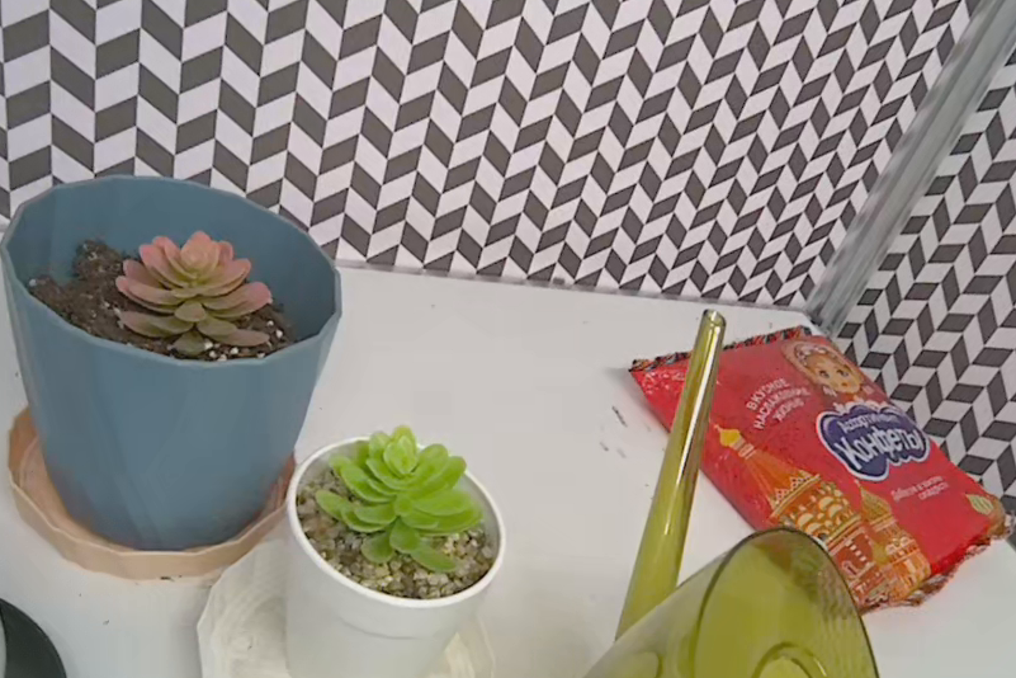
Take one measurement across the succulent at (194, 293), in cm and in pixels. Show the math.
True size ≈ 5.9 cm
Endpoints: (134, 300), (265, 286)
Size in the image = √((265 - 134)² + (300 - 286)²) = 132 px
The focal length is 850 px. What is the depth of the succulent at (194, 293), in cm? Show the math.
Distance from the camera = focal length × true size / size in the image = 850 × 5.9 / 132 = 38.0 cm
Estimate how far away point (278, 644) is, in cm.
40.0
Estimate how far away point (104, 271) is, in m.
0.400
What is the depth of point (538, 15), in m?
0.623
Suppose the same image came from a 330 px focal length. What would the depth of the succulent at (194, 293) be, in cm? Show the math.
Distance from the camera = focal length × true size / size in the image = 330 × 5.9 / 132 = 14.8 cm
